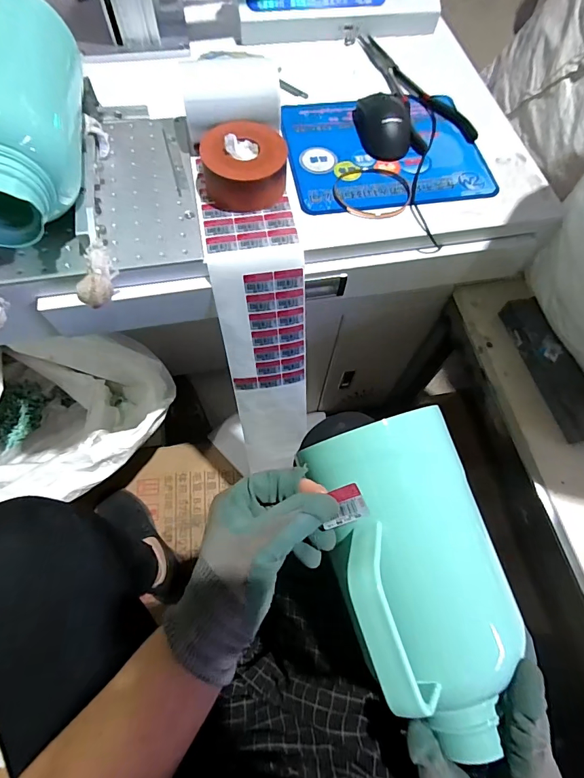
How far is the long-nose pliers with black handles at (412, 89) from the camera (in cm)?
59.1
